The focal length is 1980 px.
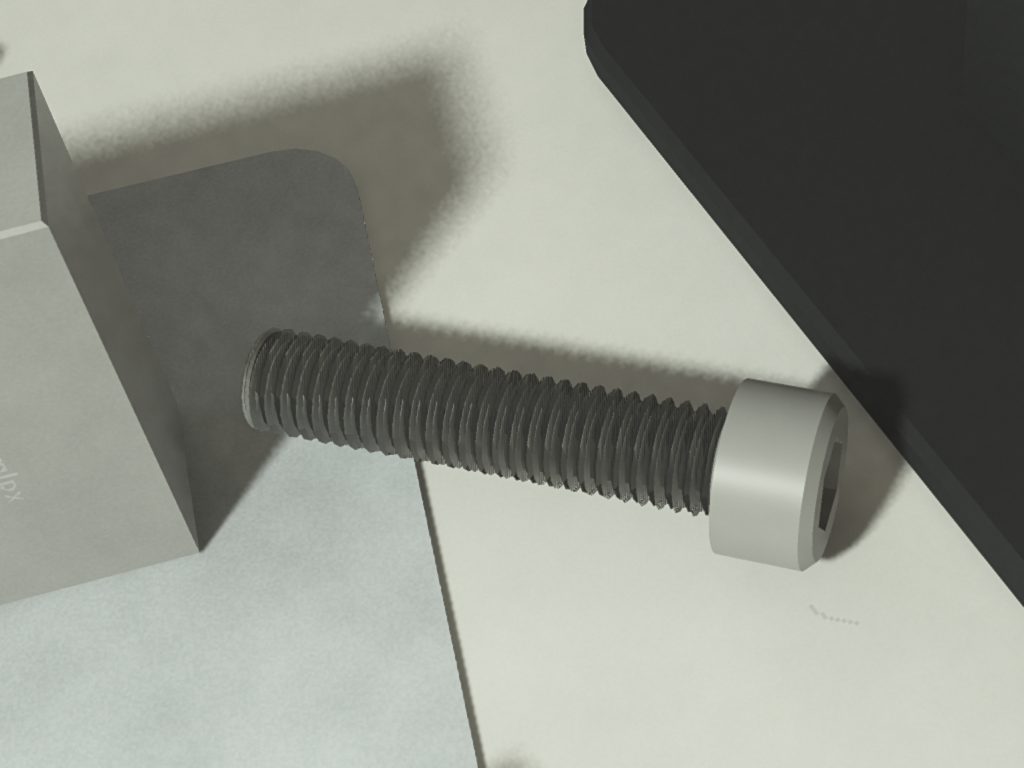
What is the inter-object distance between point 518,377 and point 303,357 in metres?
0.04

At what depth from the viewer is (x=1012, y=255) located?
373mm

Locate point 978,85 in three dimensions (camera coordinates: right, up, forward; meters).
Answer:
(0.092, 0.059, 0.390)

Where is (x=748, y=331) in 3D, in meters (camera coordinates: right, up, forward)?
(0.046, 0.010, 0.384)

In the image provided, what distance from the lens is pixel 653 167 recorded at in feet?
1.36

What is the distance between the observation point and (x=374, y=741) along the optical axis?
1.103ft

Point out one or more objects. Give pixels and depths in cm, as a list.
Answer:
- bolt (572, 436): 34.4 cm

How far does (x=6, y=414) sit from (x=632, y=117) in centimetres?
15.7

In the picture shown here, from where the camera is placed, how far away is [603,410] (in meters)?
0.34

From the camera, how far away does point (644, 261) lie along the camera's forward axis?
15.69 inches

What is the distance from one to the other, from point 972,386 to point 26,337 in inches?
6.51

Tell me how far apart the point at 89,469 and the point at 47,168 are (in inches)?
2.27

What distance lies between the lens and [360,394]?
1.162 feet

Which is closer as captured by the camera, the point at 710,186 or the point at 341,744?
the point at 341,744

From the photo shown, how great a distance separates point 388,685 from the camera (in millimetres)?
343

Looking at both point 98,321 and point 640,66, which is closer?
point 98,321

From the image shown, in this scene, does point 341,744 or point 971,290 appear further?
point 971,290

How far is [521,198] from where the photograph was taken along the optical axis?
1.358ft
